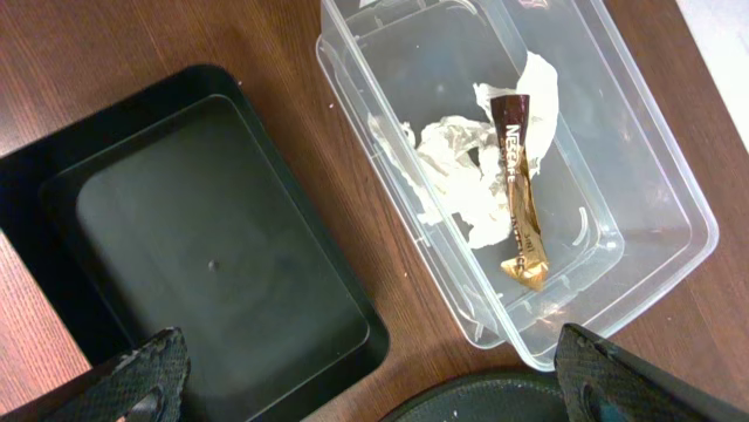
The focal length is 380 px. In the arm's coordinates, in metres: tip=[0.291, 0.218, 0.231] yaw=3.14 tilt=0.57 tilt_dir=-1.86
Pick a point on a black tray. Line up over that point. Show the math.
Black tray: pixel (162, 227)
Where the gripper would land: (324, 275)
Offset right in the picture: about -0.133 m
Offset up in the picture: about 0.038 m
Picture right, in the arm's axes = (cos(yaw), sin(yaw)) = (cos(3.14), sin(3.14)) = (-1.000, 0.002)
Picture up, in the arm's axes = (-sin(yaw), cos(yaw)) = (-0.002, -1.000)
Move = offset right * picture right + offset up * picture up = -0.133 * (-1.000, 0.002) + 0.038 * (-0.002, -1.000) = (0.133, -0.038) m
New position = tip + move = (0.291, 0.218) + (0.133, -0.038) = (0.424, 0.180) m
Distance to move = sqrt(0.133^2 + (-0.038)^2) = 0.138 m
Lined up before moving (within 0.02 m)? 0.138 >= 0.02, so no
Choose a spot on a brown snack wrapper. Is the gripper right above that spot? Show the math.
Brown snack wrapper: pixel (527, 267)
Where the gripper would land: (324, 275)
Offset right in the picture: about 0.178 m
Offset up in the picture: about 0.007 m
Picture right, in the arm's axes = (cos(yaw), sin(yaw)) = (cos(3.14), sin(3.14)) = (-1.000, 0.002)
Picture up, in the arm's axes = (-sin(yaw), cos(yaw)) = (-0.002, -1.000)
Move = offset right * picture right + offset up * picture up = 0.178 * (-1.000, 0.002) + 0.007 * (-0.002, -1.000) = (-0.178, -0.007) m
New position = tip + move = (0.291, 0.218) + (-0.178, -0.007) = (0.113, 0.211) m
Distance to move = sqrt((-0.178)^2 + (-0.007)^2) = 0.178 m
Lined up (within 0.02 m)? 0.178 >= 0.02, so no
